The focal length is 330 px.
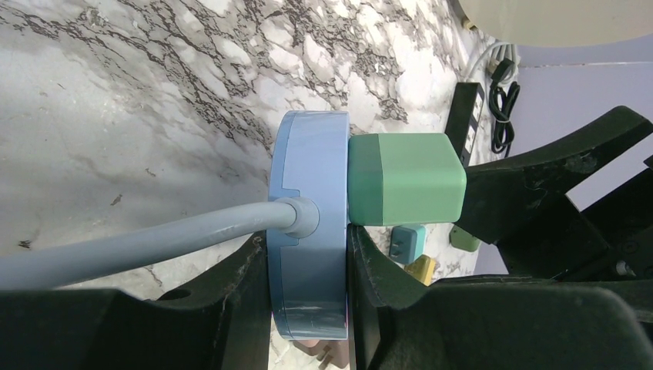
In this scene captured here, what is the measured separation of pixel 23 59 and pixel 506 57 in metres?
0.667

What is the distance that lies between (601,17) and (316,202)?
42.5 centimetres

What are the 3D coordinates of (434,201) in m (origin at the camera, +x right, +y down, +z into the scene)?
(0.041, 0.005, 0.129)

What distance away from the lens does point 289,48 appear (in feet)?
0.728

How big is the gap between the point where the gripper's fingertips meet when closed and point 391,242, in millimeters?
267

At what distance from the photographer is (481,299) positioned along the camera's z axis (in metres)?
0.034

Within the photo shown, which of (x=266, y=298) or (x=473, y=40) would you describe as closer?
(x=266, y=298)

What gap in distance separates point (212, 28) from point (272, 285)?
140 mm

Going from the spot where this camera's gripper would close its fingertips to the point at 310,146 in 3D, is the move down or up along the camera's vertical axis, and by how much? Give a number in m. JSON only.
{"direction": "up", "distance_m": 0.035}

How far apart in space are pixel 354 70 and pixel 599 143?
0.181m

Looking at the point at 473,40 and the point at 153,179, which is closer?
the point at 153,179

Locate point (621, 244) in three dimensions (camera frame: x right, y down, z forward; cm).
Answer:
(13.6, 2.6, 15.3)

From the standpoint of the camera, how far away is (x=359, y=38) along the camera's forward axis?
0.280 m

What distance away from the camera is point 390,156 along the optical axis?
0.135 metres

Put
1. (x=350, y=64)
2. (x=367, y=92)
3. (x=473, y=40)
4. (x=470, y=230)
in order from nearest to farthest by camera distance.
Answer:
(x=470, y=230), (x=350, y=64), (x=367, y=92), (x=473, y=40)

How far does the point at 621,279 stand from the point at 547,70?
88.3 cm

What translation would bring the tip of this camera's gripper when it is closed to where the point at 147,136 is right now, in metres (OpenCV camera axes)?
(-0.081, -0.044, 0.011)

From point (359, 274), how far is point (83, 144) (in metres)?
0.131

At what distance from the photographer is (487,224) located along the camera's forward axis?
19.8 cm

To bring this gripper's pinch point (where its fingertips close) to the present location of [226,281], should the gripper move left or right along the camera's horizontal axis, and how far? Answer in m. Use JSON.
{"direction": "left", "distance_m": 0.019}

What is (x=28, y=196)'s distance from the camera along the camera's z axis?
12.9 centimetres

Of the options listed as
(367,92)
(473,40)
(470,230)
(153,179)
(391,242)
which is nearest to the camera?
(153,179)

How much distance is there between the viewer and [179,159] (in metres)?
0.175

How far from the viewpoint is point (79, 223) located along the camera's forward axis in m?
0.144

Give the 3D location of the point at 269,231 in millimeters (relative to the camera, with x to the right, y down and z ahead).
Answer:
(-21, 15, 116)

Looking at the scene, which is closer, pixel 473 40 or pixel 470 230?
pixel 470 230

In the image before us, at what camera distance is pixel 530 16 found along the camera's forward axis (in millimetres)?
384
